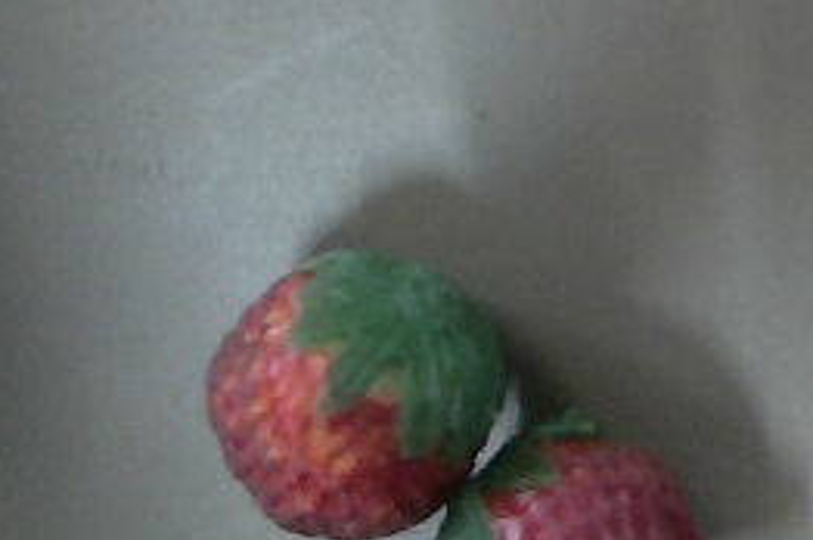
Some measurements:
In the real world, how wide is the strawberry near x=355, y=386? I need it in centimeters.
3.1 cm
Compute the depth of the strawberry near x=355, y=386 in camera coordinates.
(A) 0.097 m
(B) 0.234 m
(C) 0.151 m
(C) 0.151 m
